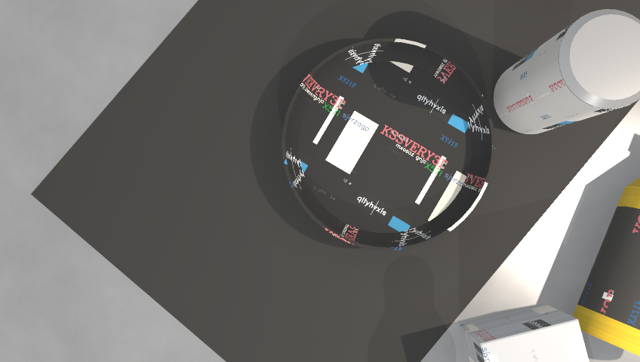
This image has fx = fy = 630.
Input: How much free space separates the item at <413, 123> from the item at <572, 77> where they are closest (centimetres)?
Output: 1.2
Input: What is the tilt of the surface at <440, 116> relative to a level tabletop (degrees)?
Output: 0
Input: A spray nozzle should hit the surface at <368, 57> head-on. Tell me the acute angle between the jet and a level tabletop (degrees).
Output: 33
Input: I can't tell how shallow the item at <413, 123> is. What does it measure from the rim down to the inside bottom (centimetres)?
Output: 2.1
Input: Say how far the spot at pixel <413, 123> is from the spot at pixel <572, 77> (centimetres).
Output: 14.2
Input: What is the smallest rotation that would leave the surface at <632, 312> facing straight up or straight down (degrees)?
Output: 25
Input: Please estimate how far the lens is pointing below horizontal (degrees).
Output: 88
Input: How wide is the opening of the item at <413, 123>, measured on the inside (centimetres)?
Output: 14.2
